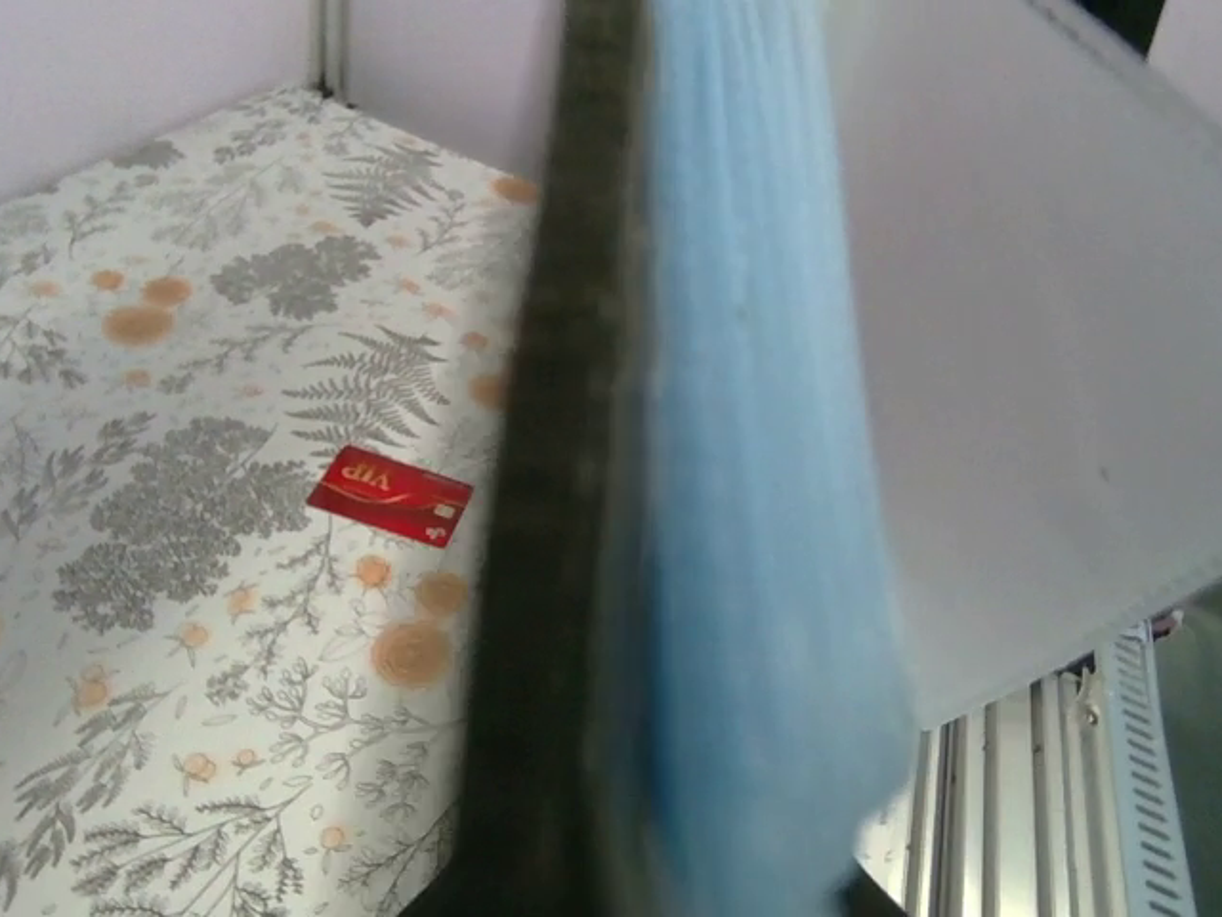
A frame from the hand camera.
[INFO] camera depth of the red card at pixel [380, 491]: 19.4 inches.
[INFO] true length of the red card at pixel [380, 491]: 3.3 inches.
